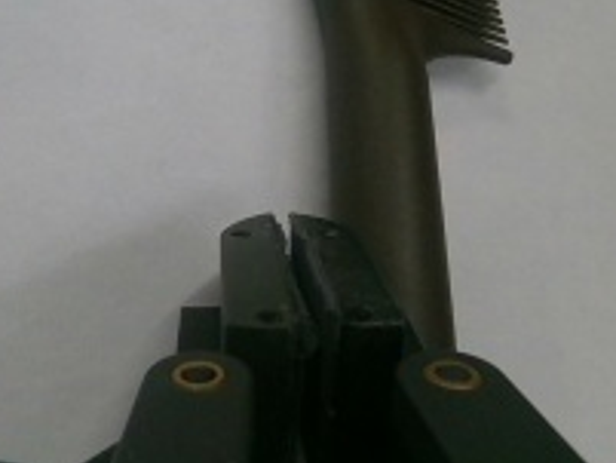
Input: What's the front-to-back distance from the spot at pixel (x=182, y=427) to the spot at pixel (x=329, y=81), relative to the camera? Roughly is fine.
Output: By about 7 cm.
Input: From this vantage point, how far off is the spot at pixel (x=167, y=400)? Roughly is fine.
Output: Estimated at 7 cm.
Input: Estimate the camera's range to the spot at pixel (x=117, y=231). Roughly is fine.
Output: Approximately 11 cm.
